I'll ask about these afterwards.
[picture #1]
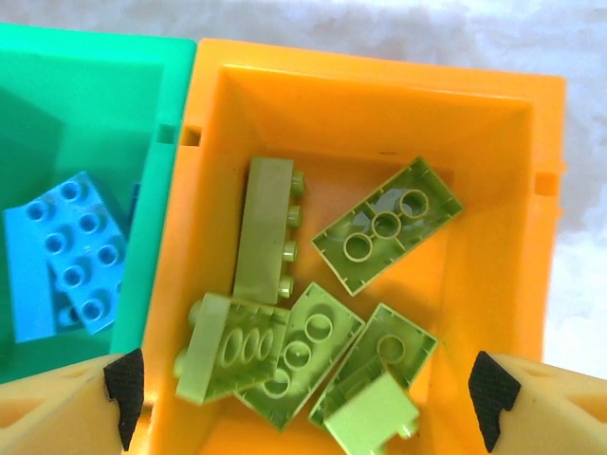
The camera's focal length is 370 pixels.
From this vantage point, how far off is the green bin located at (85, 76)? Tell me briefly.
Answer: It's about 153 mm away.
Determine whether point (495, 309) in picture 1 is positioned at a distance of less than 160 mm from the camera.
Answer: Yes
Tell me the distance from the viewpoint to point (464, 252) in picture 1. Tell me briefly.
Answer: It's roughly 158 mm from the lens.
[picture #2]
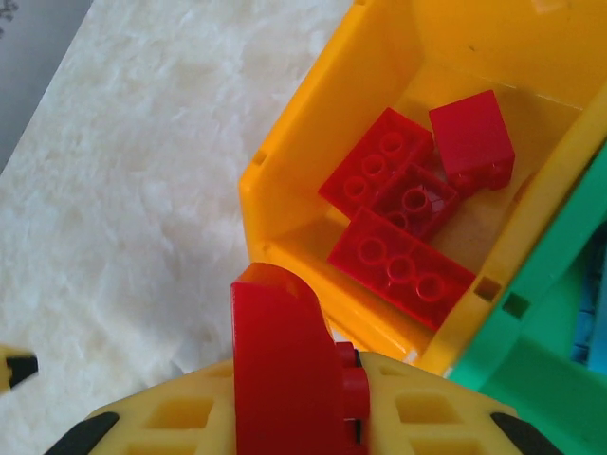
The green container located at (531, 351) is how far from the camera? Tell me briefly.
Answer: I'd estimate 178 mm.
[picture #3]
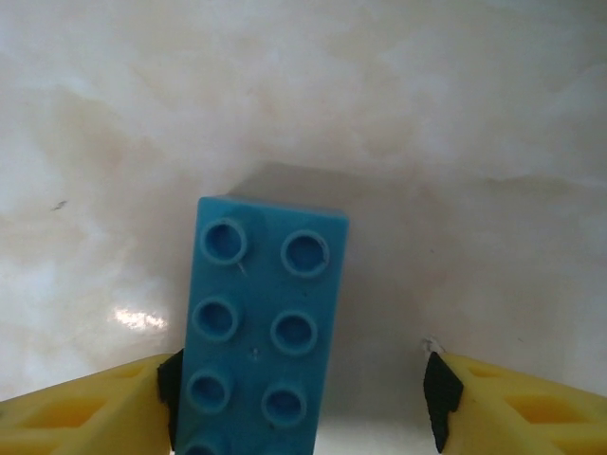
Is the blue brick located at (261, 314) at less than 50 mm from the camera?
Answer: No
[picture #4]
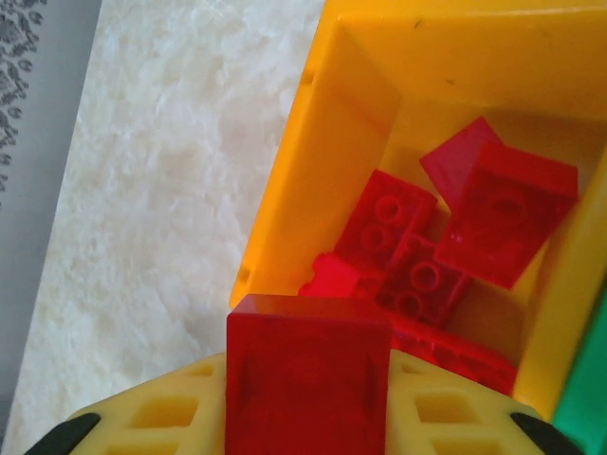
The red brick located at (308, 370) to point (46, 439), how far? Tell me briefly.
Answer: Best guess: 43 mm.
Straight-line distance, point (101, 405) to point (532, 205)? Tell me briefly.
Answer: They're about 134 mm apart.
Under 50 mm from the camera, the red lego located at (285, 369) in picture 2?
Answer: No
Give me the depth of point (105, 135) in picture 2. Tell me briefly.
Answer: Somewhere near 368 mm.
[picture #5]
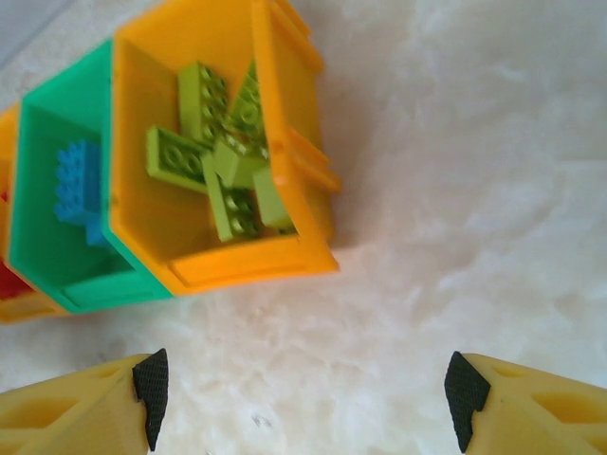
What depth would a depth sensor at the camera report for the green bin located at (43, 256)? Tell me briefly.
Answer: Roughly 288 mm from the viewpoint.
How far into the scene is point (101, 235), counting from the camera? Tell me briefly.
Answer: 299 mm from the camera.
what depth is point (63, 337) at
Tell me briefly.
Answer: The depth is 365 mm.
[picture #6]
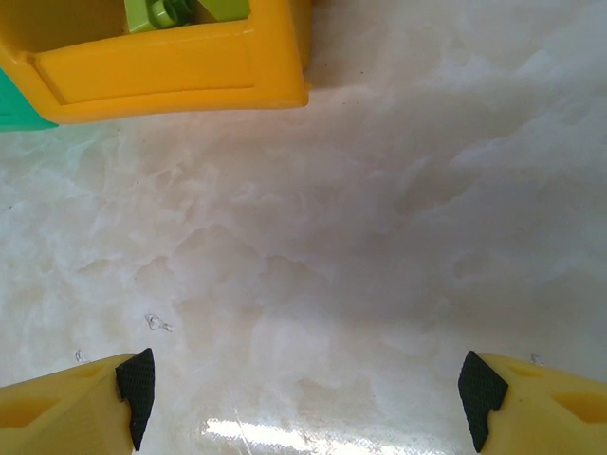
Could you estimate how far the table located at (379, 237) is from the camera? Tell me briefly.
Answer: Somewhere near 138 mm.
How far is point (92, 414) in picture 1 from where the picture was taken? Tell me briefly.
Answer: Close to 73 mm.
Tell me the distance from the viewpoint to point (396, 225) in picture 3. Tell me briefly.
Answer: It's roughly 94 mm from the lens.
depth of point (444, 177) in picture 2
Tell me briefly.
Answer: 207 mm or so.
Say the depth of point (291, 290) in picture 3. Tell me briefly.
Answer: About 76 mm.
